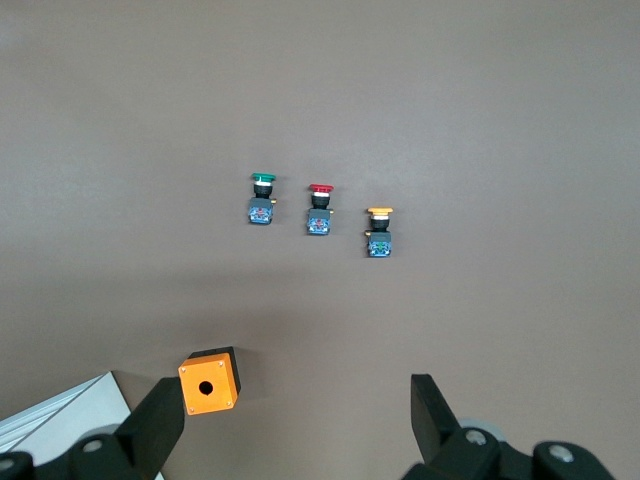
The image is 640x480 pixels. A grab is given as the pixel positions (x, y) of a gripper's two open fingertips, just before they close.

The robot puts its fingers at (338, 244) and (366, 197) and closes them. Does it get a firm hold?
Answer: No

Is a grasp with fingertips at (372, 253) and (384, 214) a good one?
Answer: No

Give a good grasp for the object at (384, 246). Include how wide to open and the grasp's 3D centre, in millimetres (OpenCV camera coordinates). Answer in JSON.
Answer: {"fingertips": [[360, 231], [394, 231]], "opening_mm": 55, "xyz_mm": [89, -16, 627]}

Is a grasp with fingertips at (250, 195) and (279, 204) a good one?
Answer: Yes

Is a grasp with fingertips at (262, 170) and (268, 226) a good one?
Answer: Yes

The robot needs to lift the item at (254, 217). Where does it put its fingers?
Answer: [[251, 223], [277, 174]]

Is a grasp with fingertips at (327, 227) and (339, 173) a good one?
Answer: No

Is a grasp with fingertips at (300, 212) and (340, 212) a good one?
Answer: Yes

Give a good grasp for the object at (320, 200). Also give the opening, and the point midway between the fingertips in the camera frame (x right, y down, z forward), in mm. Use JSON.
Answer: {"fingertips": [[303, 208], [337, 210]], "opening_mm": 56, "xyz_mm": [-3, -52, 624]}

